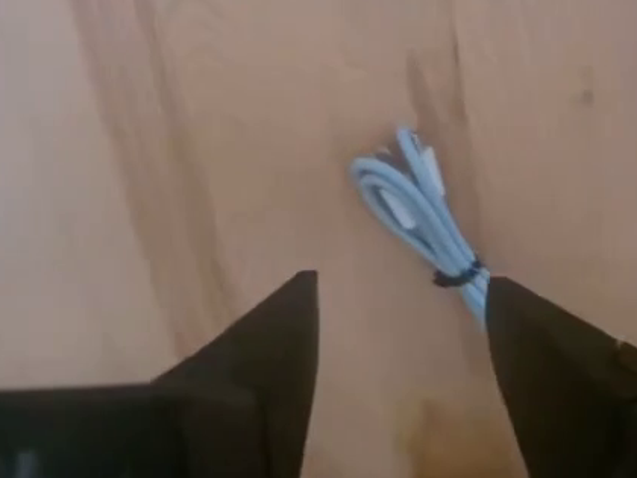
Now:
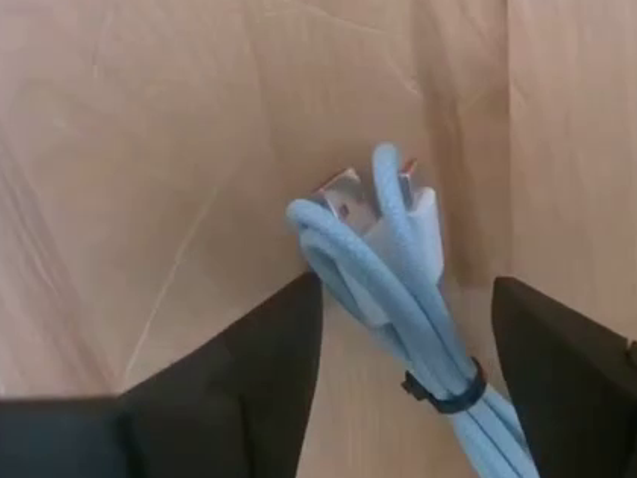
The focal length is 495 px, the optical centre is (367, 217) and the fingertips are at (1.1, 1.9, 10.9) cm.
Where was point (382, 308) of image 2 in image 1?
[411, 217]
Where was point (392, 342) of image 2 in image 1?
[418, 240]
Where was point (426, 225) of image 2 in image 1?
[431, 166]
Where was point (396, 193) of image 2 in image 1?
[411, 147]
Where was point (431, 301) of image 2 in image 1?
[441, 209]
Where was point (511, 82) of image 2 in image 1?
[465, 104]
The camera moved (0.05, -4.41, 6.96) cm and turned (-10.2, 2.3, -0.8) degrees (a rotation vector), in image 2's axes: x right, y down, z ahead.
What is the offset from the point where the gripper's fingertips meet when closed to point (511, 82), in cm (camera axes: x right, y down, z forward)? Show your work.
Same point in image 1: (465, 104)
Lens distortion: small
With the camera's turn undone = (465, 104) rotated by (10.2, -2.3, 0.8) degrees = (452, 9)
Shift in y = 9 − 82 = -73 px
Pixels from centre = 9 − 217 = -208 px
Depth = (focal length × move down − pixels from centre × move ahead) / shift = (495 × (-4.41) − (-208) × 6.96) / (-73) = (-2182.95 − (-1447.68)) / (-73) = -735.27 / (-73) = 10.1 cm
Right of the camera = (x − centre x) × depth / focal length = (511 − 367) × 10.1 / 495 = 2.9 cm
Down from the camera = (y − centre y) × depth / focal length = (82 − 217) × 10.1 / 495 = -2.8 cm
From the fingertips = (right, down, depth) − fingertips = (2.9, -2.8, 10.1) − (1.1, 1.9, 10.9) = (1.8, -4.7, -0.8) cm
Between the fingers? no
